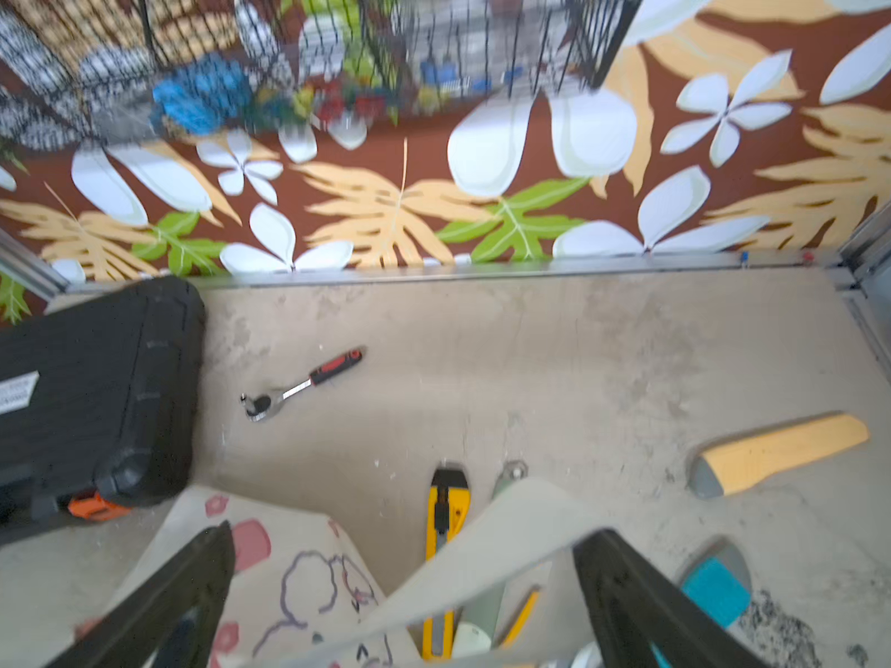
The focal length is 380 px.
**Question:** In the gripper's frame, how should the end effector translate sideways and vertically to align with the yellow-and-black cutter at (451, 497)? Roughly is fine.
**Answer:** Right by 44 mm, down by 202 mm.

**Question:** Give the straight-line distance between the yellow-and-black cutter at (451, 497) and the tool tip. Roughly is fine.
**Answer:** Roughly 283 mm.

